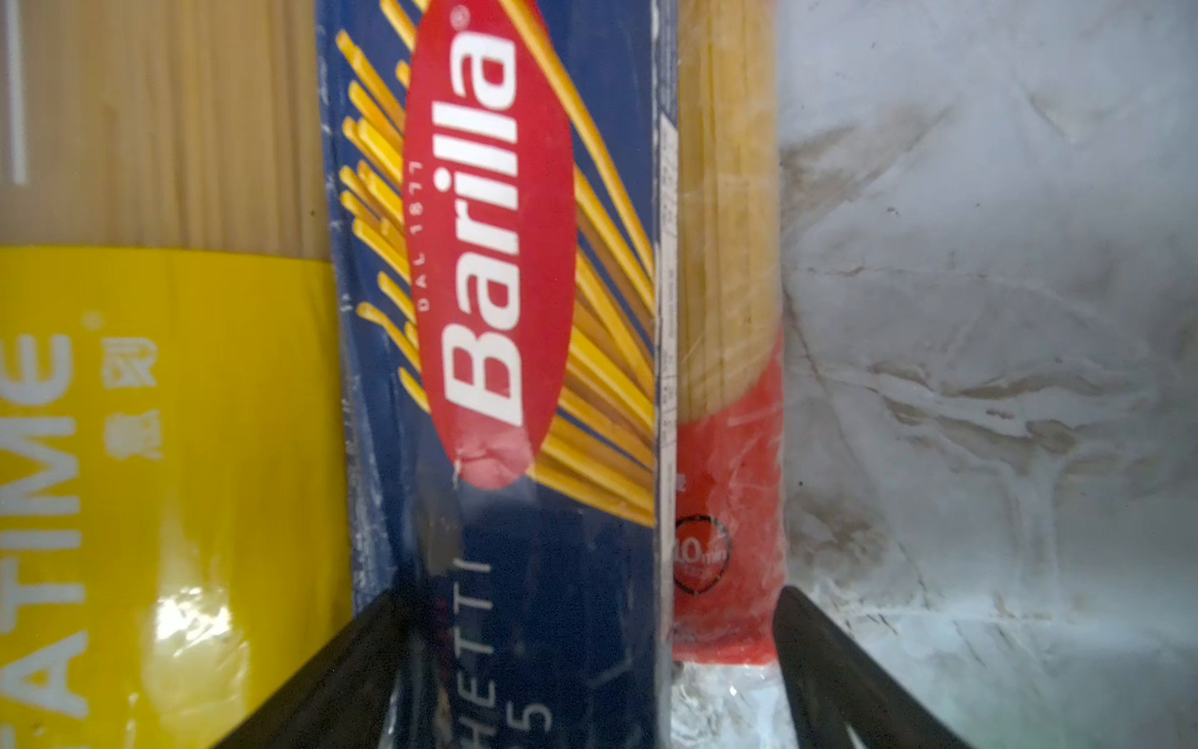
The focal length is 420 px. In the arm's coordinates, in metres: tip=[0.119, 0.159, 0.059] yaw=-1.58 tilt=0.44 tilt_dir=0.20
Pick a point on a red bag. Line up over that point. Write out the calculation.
Red bag: at (725, 454)
Going straight down, the gripper lands at: (584, 611)
Offset right in the picture: about 0.035 m
Offset up in the picture: about 0.029 m
Picture right, in the arm's axes = (cos(yaw), sin(yaw)) = (cos(-1.58), sin(-1.58)) = (-0.009, -1.000)
Picture up, in the arm's axes = (-sin(yaw), cos(yaw)) = (1.000, -0.009)
Move = offset right * picture right + offset up * picture up = 0.035 * (-0.009, -1.000) + 0.029 * (1.000, -0.009) = (0.029, -0.035) m
Goal = tip + move = (0.119, 0.159) + (0.029, -0.035) = (0.148, 0.124) m
Length of the move = sqrt(0.029^2 + (-0.035)^2) = 0.045 m
Lined up to begin with (within 0.02 m)? 0.045 >= 0.02, so no
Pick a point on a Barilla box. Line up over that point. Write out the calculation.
Barilla box: at (492, 227)
Going straight down, the gripper lands at: (584, 611)
Offset right in the picture: about -0.015 m
Offset up in the picture: about 0.076 m
Picture right, in the arm's axes = (cos(yaw), sin(yaw)) = (cos(-1.58), sin(-1.58)) = (-0.009, -1.000)
Picture up, in the arm's axes = (-sin(yaw), cos(yaw)) = (1.000, -0.009)
Move = offset right * picture right + offset up * picture up = -0.015 * (-0.009, -1.000) + 0.076 * (1.000, -0.009) = (0.076, 0.014) m
Goal = tip + move = (0.119, 0.159) + (0.076, 0.014) = (0.195, 0.173) m
Length of the move = sqrt(0.076^2 + 0.014^2) = 0.077 m
Lined up to begin with (within 0.02 m)? 0.077 >= 0.02, so no
